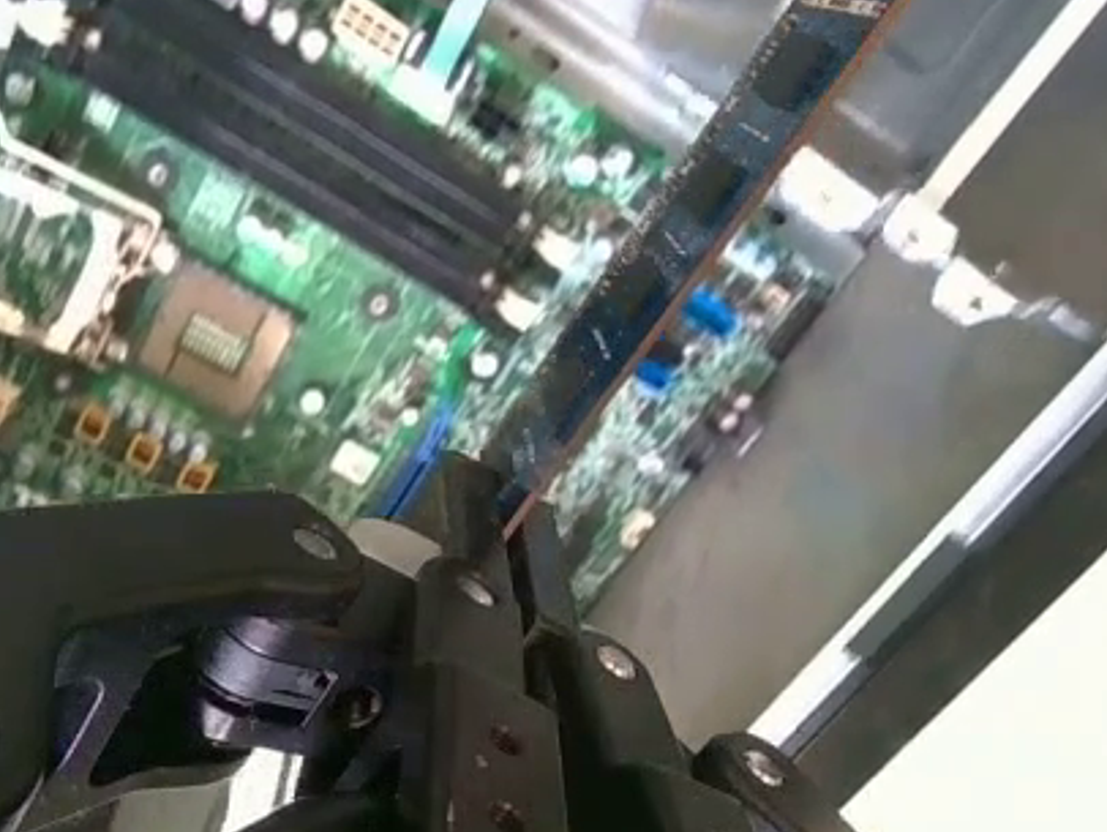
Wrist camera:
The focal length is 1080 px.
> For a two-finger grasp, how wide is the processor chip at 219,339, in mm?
41 millimetres.
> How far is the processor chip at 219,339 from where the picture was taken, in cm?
34.2 centimetres.
